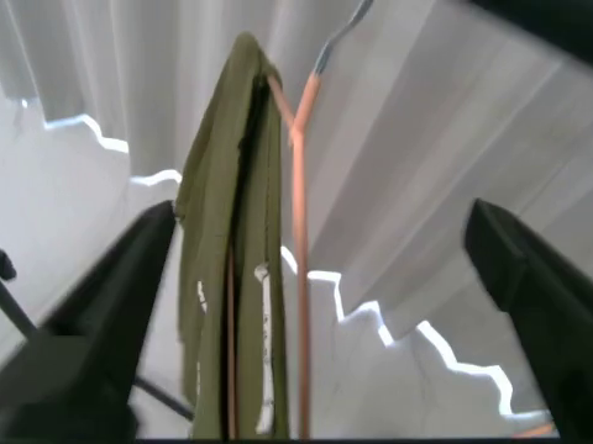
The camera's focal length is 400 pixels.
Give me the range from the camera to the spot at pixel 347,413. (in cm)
around 109.7 centimeters

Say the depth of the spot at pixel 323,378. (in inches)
around 44.7 inches

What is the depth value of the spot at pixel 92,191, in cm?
around 129.0 centimeters

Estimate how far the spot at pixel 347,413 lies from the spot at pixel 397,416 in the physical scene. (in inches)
around 5.9 inches

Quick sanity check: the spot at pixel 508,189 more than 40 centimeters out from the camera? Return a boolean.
true

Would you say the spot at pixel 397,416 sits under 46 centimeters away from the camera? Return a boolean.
false

